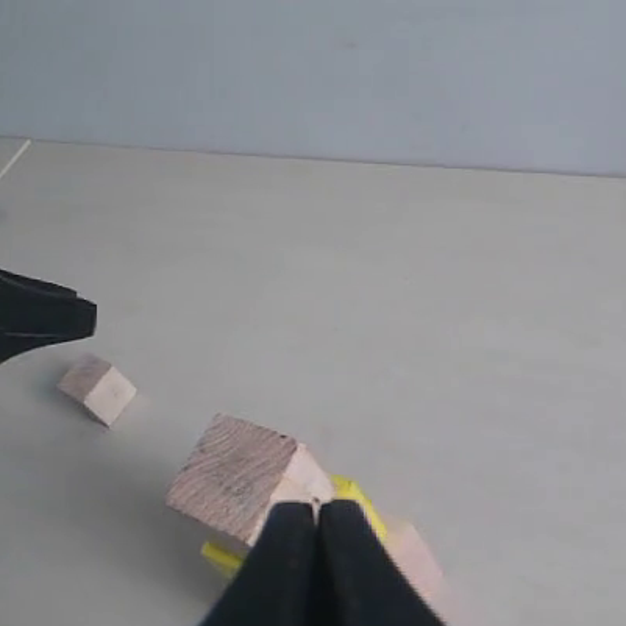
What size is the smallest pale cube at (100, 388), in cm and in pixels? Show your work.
Physical size ~ 5.5 cm
Endpoints: (73, 366), (124, 407)
Size in pixels = sqrt((124 - 73)**2 + (407 - 366)**2) = 65 px
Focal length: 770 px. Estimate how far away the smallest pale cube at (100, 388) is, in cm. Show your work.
Distance = focal length * physical size / size in pixels = 770 * 5.5 / 65 = 65.2 cm
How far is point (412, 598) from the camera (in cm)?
8.6
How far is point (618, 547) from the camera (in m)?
0.445
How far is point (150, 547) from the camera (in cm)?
56.5
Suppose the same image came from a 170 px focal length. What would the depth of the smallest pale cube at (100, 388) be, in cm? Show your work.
Distance = focal length * physical size / size in pixels = 170 * 5.5 / 65 = 14.4 cm
